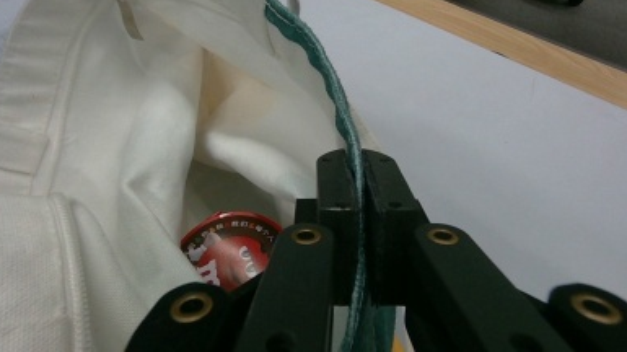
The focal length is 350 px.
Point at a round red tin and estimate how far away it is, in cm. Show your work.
Position in the image: (225, 250)
Opposite edges: (199, 271), (270, 218)
Apparent size = sqrt((270 - 199)^2 + (271 - 218)^2) = 89 px
Real size ≈ 4.2 cm
Depth = focal length * real size / apparent size = 350 * 4.2 / 89 = 16.5 cm
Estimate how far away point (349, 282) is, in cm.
8.1
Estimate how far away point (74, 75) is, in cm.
22.3
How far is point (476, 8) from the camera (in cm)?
152.1
